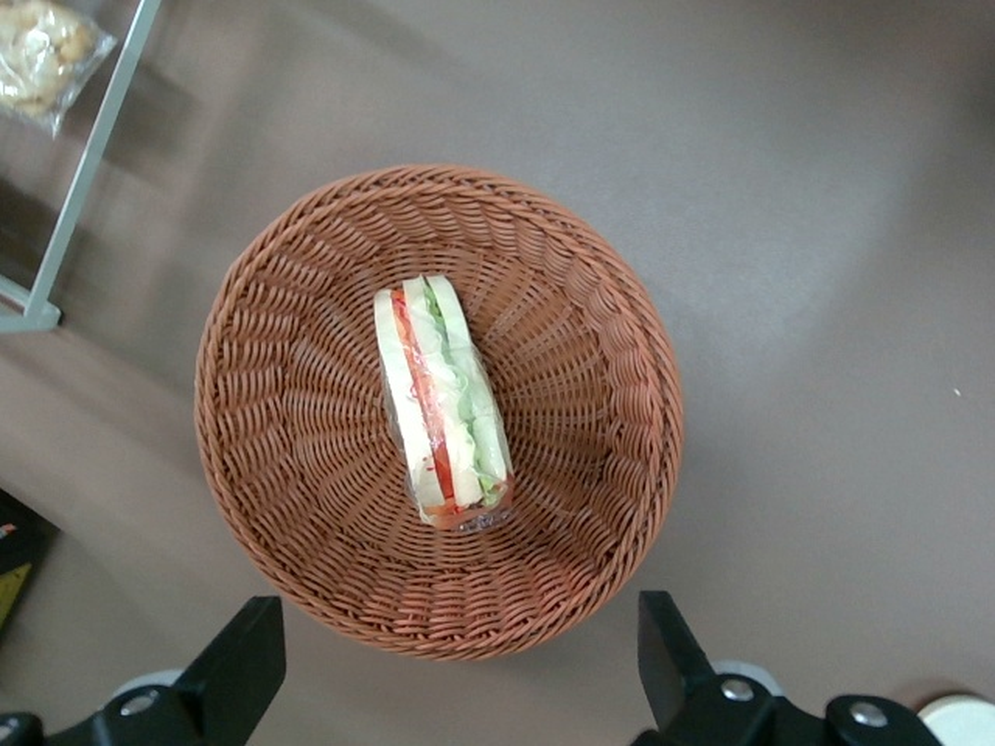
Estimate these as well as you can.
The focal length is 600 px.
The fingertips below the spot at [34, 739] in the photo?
No.
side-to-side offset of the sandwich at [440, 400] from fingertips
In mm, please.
Approximately 18 mm to the left.
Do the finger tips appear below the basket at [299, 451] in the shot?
Yes.
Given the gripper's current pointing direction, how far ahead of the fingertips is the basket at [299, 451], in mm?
I'd say 249 mm.
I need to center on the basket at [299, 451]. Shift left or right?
I'd say left.
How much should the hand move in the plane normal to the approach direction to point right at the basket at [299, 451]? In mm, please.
Move 126 mm to the left and 37 mm down.
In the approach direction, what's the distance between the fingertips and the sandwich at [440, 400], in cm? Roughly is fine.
Roughly 15 cm.
